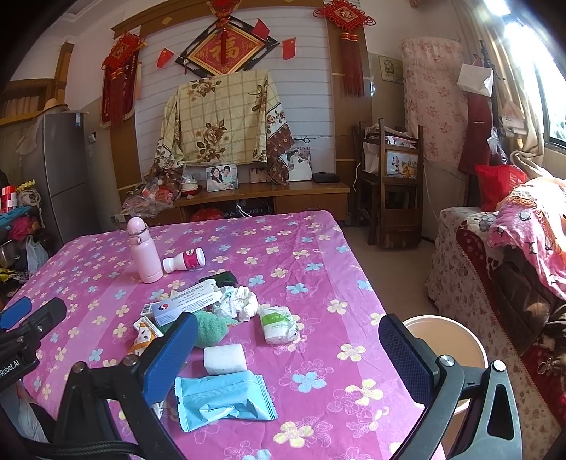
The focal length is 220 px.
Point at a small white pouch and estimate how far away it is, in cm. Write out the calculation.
Location: (277, 324)
Edges: (261, 327), (294, 319)
Size in pixels = √((294 − 261)² + (327 − 319)²) = 34 px
Actual size ≈ 5.5 cm
Depth = focal length × actual size / size in pixels = 220 × 5.5 / 34 = 35.6 cm
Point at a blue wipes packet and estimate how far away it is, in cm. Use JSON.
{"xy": [224, 398], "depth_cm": 20.9}
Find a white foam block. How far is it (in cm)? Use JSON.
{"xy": [224, 359], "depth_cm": 25.8}
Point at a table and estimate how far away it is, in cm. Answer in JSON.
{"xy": [318, 248], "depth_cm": 59.7}
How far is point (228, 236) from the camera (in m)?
0.706
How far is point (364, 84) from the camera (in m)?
1.369
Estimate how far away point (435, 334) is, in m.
0.423
